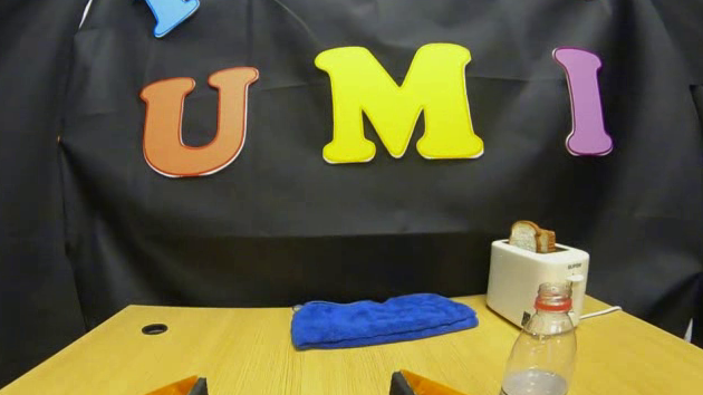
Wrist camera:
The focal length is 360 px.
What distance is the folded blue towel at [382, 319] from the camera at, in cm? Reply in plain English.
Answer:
Relative to the camera, the folded blue towel at [382, 319] sits at a depth of 59.2 cm.
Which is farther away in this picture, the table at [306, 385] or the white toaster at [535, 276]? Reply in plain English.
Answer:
For the table at [306, 385] versus the white toaster at [535, 276], the deeper object is the white toaster.
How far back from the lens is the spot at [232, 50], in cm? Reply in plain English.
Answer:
Measured from the camera, the spot at [232, 50] is 77.7 cm away.
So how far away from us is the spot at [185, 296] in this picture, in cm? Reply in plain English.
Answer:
In this image, the depth of the spot at [185, 296] is roughly 72.5 cm.
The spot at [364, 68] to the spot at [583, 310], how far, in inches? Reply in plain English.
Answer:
Taking depth into account, the spot at [364, 68] and the spot at [583, 310] are 28.8 in apart.
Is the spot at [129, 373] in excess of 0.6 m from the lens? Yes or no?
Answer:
no
